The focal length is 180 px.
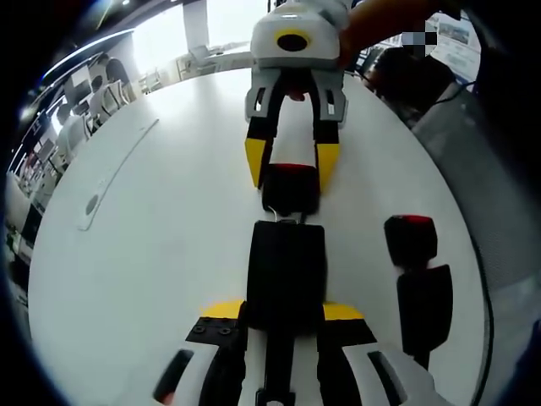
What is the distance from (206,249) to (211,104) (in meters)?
0.329

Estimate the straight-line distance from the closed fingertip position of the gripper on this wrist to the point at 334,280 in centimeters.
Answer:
4.4

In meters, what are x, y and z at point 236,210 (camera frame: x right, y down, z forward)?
(-0.041, -0.006, 0.167)

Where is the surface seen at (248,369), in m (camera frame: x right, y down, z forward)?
(-0.022, 0.111, 0.094)

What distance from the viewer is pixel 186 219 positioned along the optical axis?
0.529ft

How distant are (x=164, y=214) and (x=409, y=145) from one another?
0.389 metres

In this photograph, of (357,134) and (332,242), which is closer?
(332,242)

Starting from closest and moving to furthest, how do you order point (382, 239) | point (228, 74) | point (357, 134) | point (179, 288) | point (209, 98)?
point (179, 288)
point (382, 239)
point (357, 134)
point (209, 98)
point (228, 74)

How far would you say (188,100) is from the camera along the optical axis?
13.76 inches

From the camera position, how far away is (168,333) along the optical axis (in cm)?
10.4

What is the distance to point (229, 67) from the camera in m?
1.558

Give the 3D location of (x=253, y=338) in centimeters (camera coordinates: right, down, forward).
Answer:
(-1.9, 8.9, 10.8)

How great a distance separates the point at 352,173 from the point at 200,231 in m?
0.175

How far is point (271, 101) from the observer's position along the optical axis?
149 mm

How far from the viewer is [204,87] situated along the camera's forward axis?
1.327ft

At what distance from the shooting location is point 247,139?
0.516 ft

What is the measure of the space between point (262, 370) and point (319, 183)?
0.164 metres

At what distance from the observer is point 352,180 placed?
7.42 inches

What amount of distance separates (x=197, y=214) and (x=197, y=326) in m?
0.114

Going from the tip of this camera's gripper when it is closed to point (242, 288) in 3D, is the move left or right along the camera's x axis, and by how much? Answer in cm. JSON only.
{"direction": "left", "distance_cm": 3.2}

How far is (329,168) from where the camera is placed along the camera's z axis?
0.154 metres

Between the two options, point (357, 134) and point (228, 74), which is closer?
point (357, 134)

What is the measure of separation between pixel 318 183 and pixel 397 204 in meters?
0.102

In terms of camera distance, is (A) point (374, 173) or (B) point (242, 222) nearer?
(B) point (242, 222)

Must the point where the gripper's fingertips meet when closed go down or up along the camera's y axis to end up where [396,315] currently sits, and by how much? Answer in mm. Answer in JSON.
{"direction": "down", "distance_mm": 25}

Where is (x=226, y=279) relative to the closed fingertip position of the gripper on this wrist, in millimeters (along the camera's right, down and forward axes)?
(-46, -8, 17)

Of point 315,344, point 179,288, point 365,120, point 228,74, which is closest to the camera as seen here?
point 315,344
